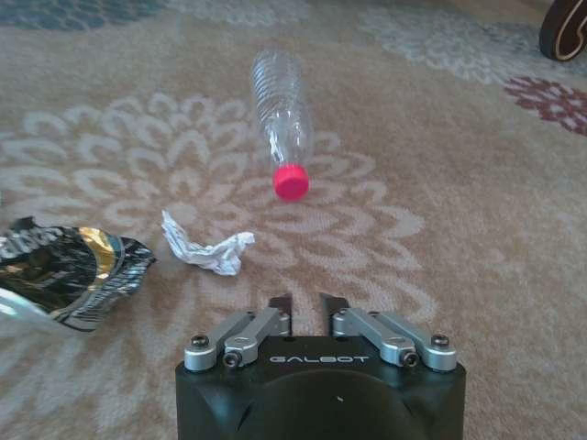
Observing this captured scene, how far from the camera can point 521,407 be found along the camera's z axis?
23.8 centimetres

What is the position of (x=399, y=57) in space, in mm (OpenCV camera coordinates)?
(204, -307, 660)

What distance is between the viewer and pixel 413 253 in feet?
1.060

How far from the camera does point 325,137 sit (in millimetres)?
438

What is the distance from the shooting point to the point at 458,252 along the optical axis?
0.332m

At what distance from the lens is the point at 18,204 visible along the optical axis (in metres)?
0.300

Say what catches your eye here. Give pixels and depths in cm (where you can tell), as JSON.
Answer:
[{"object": "bottle", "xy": [280, 102]}, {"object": "crumpled white scrap", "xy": [206, 250], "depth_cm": 27.8}, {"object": "foil wrapper", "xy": [64, 269], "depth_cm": 22.9}]

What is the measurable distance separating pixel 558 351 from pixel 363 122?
0.325 m

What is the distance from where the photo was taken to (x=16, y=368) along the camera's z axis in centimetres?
21.3

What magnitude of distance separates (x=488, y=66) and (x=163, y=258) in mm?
719

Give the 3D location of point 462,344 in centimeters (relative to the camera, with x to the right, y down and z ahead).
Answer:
(12.9, 9.0, 26.5)

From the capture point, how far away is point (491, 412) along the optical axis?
0.233 m

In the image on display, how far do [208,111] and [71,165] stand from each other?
17.0 centimetres

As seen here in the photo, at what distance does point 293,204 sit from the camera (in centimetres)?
34.6

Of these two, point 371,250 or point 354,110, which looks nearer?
point 371,250

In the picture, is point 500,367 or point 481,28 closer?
point 500,367

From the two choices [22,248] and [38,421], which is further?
[22,248]

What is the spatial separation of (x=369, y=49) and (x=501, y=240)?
468mm
